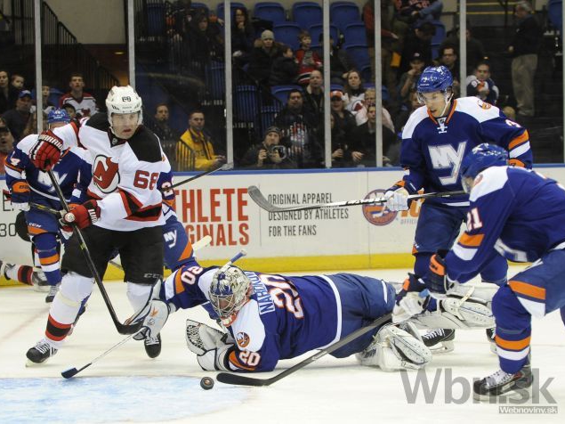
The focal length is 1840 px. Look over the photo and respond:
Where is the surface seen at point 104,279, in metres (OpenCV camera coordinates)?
(-1.35, 0.51, 13.95)

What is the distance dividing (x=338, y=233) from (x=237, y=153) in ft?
3.40

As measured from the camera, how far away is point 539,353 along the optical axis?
27.4 feet

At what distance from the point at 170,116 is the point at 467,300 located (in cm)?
664

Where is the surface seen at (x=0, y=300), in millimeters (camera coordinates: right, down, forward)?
(-1897, 596, 12395)

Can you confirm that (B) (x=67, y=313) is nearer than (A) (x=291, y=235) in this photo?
Yes

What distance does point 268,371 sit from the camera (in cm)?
736

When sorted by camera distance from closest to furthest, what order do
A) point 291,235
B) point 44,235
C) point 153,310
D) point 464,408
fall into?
point 464,408 < point 153,310 < point 44,235 < point 291,235

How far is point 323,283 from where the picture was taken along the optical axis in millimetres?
7686

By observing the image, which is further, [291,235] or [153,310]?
[291,235]

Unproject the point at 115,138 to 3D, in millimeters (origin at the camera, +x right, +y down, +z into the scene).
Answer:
(-734, -322, 8086)

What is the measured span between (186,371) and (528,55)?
328 inches

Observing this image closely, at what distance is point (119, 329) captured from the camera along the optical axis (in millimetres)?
7899

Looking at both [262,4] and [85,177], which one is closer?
[85,177]

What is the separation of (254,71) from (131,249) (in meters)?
6.66

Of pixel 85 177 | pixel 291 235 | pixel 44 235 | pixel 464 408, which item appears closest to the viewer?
pixel 464 408

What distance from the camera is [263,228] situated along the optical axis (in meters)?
14.1

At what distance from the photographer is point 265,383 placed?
701 centimetres

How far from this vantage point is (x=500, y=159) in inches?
252

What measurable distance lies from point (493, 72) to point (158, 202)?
25.1 feet

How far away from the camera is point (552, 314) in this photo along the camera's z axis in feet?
34.1

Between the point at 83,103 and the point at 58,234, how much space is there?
2.31 meters

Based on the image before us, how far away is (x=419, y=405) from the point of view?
257 inches
